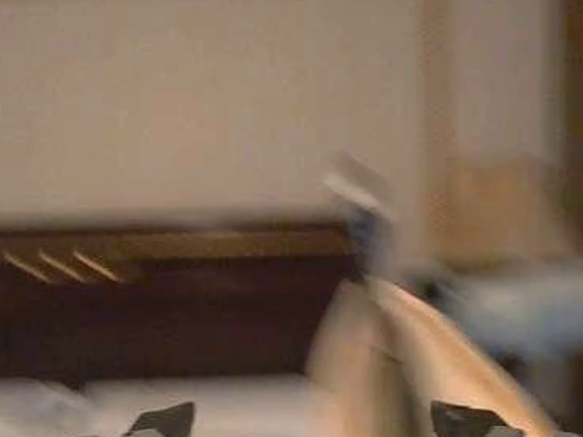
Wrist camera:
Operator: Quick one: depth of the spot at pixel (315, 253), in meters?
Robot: 2.047 m
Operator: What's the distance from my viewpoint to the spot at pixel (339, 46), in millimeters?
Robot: 2222 mm
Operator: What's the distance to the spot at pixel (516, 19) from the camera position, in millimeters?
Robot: 2234 mm
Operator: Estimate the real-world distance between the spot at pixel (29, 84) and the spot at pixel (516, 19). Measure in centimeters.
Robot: 170.6 cm
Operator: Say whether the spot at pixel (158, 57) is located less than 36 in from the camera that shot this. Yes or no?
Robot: no
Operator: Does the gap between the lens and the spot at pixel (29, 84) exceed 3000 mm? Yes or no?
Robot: no
